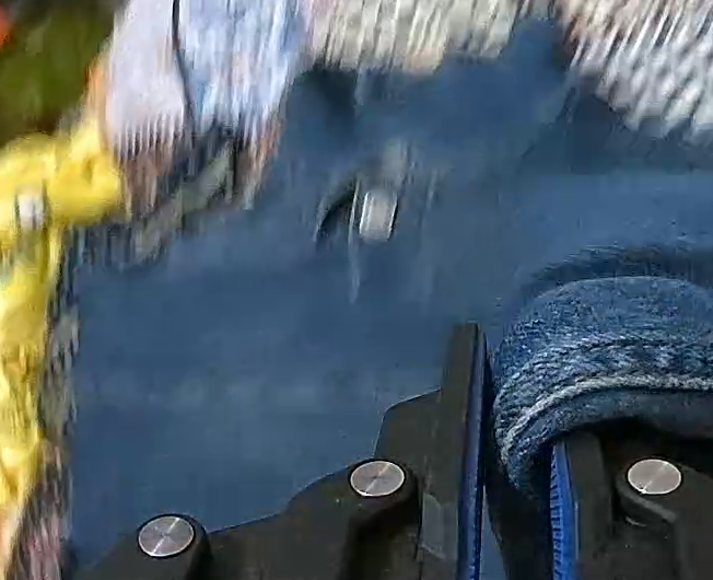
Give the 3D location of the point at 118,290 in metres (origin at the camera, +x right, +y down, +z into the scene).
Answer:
(-0.173, 0.005, 0.468)

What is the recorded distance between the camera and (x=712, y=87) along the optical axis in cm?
30.6

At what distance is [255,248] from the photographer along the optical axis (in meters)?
0.399

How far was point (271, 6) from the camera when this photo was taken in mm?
625

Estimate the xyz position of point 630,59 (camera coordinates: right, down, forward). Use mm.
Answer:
(160, -135, 359)

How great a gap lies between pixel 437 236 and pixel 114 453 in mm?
245

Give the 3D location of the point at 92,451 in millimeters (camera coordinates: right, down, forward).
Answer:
(-178, 110, 418)

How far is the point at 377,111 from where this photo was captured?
373mm

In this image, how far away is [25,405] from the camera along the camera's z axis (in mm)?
582

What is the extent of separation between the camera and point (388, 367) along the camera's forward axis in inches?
11.94

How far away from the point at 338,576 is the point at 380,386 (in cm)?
22.9

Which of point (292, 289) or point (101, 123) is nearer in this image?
point (292, 289)

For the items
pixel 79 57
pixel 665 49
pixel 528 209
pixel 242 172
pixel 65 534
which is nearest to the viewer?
pixel 528 209

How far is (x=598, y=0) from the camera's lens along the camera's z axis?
0.405 meters

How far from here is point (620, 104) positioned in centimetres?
32.6

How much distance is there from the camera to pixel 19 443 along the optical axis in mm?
567

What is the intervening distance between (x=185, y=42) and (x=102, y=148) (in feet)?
0.494

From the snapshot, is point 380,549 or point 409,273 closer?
point 380,549

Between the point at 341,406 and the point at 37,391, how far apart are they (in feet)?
1.367

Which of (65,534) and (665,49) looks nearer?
(665,49)

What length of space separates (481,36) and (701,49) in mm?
158

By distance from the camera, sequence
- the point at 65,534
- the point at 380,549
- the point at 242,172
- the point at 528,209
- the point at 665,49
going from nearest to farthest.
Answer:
1. the point at 380,549
2. the point at 528,209
3. the point at 665,49
4. the point at 65,534
5. the point at 242,172

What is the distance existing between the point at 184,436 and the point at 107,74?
19.23 inches
